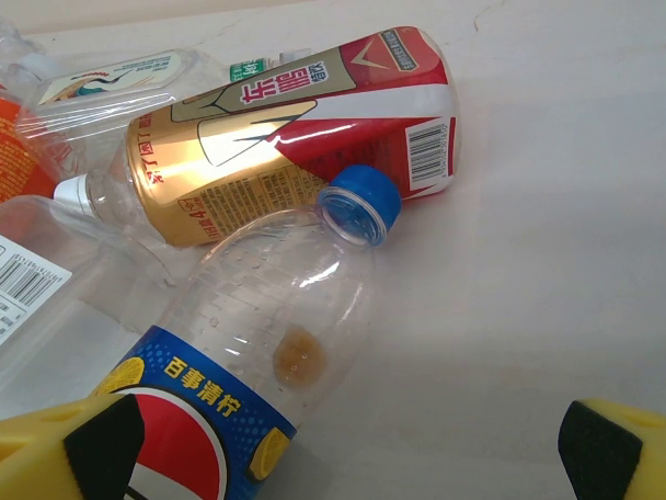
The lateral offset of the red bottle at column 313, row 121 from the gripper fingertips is 1.4cm to the left.
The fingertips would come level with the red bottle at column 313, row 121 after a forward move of 10.8cm.
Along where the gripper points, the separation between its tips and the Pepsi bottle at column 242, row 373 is 2.4cm.
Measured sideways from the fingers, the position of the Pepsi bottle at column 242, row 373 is 3.0cm to the left.
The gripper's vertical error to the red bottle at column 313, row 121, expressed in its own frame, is 4.6cm up.
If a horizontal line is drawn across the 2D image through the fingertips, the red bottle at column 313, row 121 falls above it.
